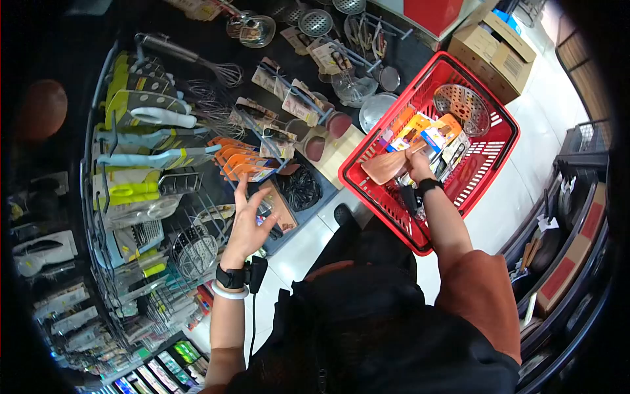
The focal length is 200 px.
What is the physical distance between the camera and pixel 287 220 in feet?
3.809

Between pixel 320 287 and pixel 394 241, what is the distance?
0.796ft

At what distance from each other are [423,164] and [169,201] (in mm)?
649

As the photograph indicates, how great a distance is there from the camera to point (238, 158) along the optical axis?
1.641 ft

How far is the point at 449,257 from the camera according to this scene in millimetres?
262

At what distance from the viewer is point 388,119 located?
44.7 centimetres

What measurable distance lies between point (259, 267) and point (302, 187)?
0.732 metres

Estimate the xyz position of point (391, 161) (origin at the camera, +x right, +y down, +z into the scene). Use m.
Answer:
(0.213, -0.088, 0.526)

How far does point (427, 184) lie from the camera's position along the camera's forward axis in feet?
1.339

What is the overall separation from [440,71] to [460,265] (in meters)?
0.510

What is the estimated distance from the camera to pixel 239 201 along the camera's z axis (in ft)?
1.146

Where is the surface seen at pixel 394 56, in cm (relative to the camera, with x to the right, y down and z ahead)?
(27.7, -47.1, 54.2)

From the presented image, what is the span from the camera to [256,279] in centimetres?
33.7

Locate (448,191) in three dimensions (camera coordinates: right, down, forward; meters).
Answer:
(0.450, -0.004, 0.573)

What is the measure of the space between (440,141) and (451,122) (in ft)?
0.360

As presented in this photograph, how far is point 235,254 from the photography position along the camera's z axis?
0.998ft

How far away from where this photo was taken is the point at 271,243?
4.007 ft
